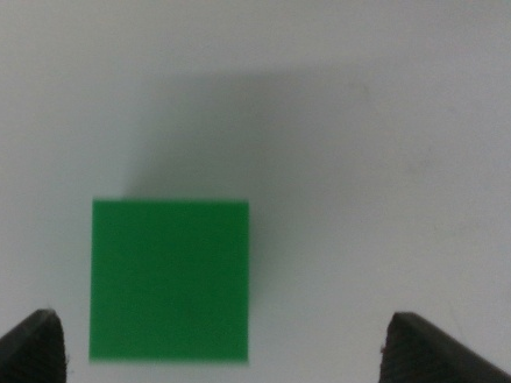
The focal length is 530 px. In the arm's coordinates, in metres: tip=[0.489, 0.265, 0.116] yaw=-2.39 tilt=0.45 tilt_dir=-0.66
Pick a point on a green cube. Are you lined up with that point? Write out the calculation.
Green cube: at (169, 279)
Going straight down, the gripper lands at: (226, 320)
Gap right in the image ≈ -0.018 m
Gap up in the image ≈ 0.013 m
Image right, in the arm's axes = (cos(yaw), sin(yaw)) = (cos(-2.39), sin(-2.39)) = (-0.731, -0.683)
Image up, in the arm's axes = (-sin(yaw), cos(yaw)) = (0.683, -0.731)
Move = gap right × image right + gap up × image up = -0.018 × (-0.731, -0.683) + 0.013 × (0.683, -0.731) = (0.022, 0.003) m
Goal = tip + move = (0.489, 0.265) + (0.022, 0.003) = (0.511, 0.268) m
Length of the move = √(0.022² + 0.003²) = 0.022 m
Lined up (within 0.02 m)? 0.022 ≥ 0.02, so no
